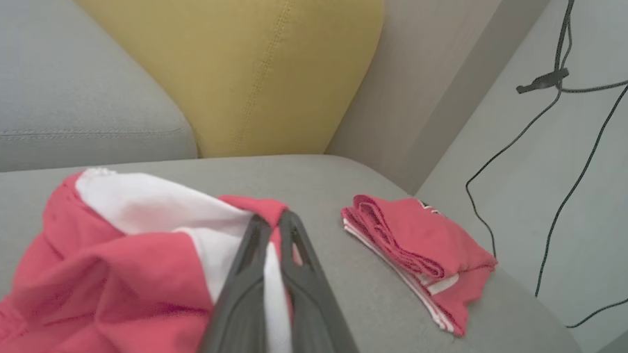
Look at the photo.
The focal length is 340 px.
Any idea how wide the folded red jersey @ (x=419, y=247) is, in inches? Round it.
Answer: The folded red jersey @ (x=419, y=247): about 6 in.
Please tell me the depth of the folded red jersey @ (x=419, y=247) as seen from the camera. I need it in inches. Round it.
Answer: Depth: 15 in.
